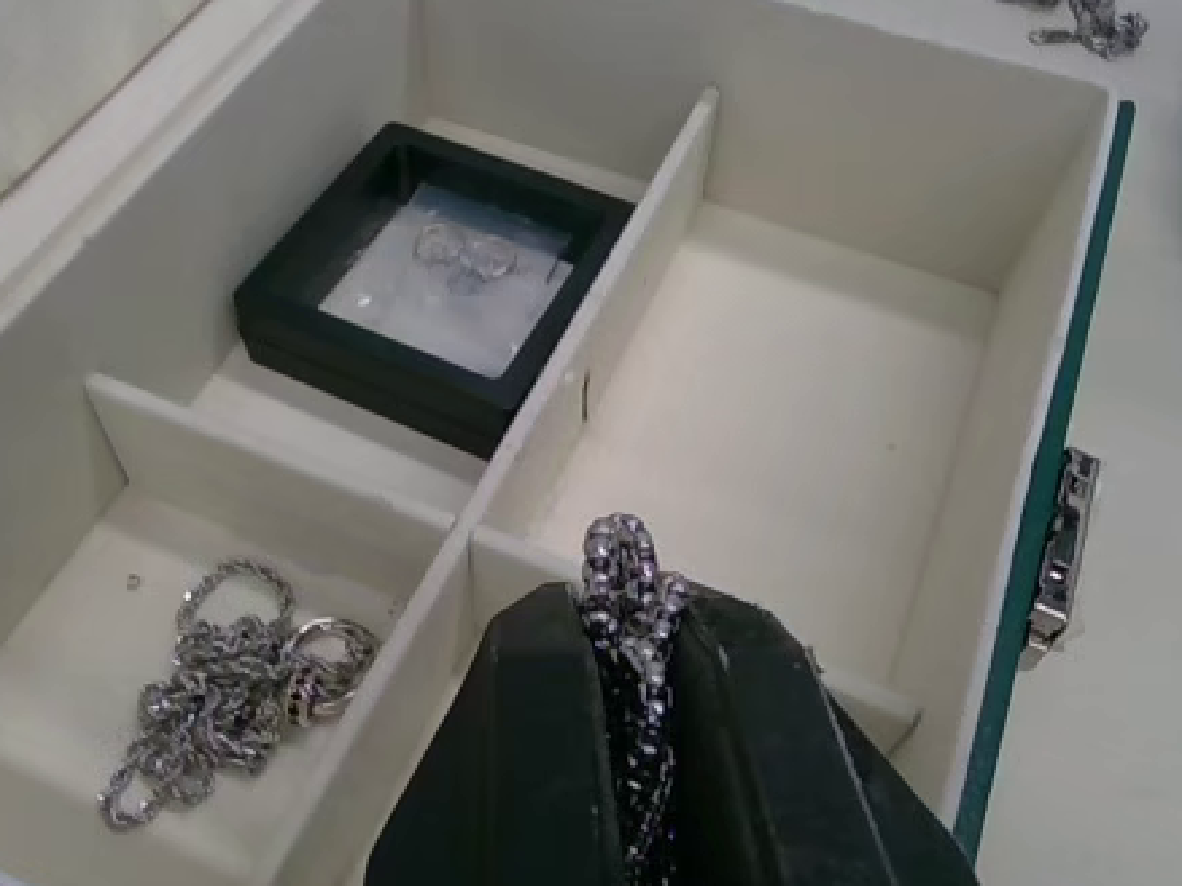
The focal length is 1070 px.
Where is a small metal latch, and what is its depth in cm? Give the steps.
Pixel: (1059, 566)
Opposite edges: (1043, 655), (1083, 454)
Size in the image = √((1083 − 1043)² + (655 − 454)²) = 205 px
True size ≈ 3.2 cm
Depth = focal length × true size / size in the image = 1070 × 3.2 / 205 = 16.7 cm
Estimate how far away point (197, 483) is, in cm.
20.5
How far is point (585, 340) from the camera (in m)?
0.208
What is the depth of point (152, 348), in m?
0.208
